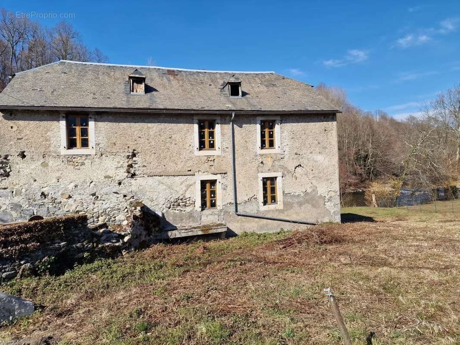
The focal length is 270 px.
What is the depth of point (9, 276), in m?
5.961
